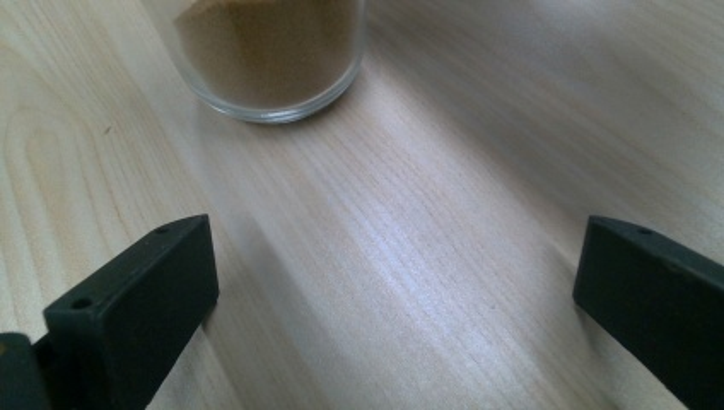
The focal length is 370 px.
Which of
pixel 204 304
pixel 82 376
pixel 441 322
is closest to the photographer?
pixel 82 376

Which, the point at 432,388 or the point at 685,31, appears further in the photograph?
the point at 685,31

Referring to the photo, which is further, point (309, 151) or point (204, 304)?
point (309, 151)

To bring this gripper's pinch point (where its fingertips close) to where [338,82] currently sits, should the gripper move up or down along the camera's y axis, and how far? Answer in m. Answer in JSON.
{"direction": "up", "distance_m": 0.060}

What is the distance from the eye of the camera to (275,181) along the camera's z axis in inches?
5.95

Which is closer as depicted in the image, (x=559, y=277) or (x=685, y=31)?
(x=559, y=277)

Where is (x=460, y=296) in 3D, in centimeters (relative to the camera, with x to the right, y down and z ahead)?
(3.5, 3.2, 13.0)

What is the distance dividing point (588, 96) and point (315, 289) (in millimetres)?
149

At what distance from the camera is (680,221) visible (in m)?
0.143

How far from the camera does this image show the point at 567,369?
119mm

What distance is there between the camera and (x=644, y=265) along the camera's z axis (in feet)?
0.254

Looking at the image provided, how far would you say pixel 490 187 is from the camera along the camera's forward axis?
0.150 m

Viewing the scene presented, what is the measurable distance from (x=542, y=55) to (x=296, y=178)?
13.4 centimetres

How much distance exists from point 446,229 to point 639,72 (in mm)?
126

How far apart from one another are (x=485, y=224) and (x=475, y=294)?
2.8 centimetres

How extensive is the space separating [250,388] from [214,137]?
0.333 feet

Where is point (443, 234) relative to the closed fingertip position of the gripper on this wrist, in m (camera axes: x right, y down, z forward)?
(0.022, 0.003, 0.028)

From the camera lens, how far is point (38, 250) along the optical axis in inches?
5.46

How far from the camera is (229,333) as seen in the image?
123mm

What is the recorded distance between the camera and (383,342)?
124 millimetres

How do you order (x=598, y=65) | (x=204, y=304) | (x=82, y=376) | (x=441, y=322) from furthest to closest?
(x=598, y=65)
(x=441, y=322)
(x=204, y=304)
(x=82, y=376)

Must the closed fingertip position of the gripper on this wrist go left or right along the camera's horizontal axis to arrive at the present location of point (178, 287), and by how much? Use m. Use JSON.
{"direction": "left", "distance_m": 0.049}

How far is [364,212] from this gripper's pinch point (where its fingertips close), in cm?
3.4

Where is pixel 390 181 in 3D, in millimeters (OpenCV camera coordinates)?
(12, -10, 151)

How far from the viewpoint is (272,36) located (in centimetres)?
12.5

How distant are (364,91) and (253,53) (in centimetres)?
5.7

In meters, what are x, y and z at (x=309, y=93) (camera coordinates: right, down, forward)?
(-0.021, -0.046, 0.151)
